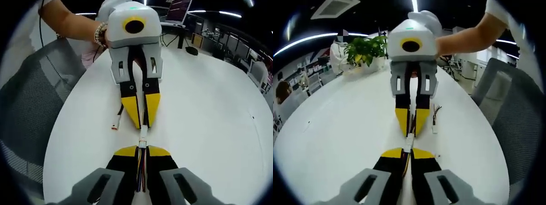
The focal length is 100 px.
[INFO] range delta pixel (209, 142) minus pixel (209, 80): -5.0 in
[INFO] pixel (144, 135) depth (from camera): 5.1 in
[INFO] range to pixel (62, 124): 6.3 in
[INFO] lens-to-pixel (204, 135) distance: 5.3 in
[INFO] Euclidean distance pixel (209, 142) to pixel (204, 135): 0.7 in
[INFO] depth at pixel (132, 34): 4.0 in
